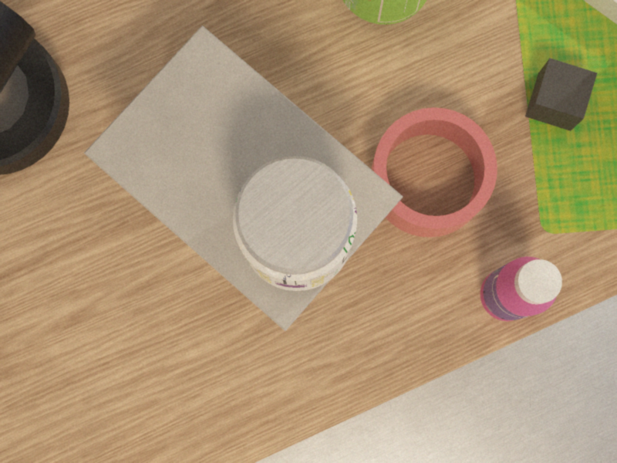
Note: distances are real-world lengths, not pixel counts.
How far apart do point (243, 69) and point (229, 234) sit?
0.11 meters

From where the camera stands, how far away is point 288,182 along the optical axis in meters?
0.55

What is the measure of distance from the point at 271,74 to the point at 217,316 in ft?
0.68

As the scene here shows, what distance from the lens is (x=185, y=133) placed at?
25.62 inches

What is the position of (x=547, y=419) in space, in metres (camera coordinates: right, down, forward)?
(0.371, 0.292, 1.511)

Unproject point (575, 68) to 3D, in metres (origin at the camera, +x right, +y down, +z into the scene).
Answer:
(0.212, -0.129, 0.769)

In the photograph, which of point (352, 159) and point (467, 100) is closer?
point (352, 159)

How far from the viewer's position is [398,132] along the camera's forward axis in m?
0.76

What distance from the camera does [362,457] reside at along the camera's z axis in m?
1.50

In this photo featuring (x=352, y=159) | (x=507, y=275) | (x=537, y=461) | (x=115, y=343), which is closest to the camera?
(x=352, y=159)

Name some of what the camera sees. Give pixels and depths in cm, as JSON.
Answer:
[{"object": "jar", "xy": [295, 222], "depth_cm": 54.4}]

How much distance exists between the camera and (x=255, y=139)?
650 millimetres

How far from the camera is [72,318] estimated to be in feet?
2.57

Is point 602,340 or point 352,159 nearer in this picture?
point 352,159

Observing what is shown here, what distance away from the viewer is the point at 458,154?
0.80 meters

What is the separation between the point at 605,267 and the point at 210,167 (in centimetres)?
34.4

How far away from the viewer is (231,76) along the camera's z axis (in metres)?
0.66

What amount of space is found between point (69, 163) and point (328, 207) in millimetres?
333
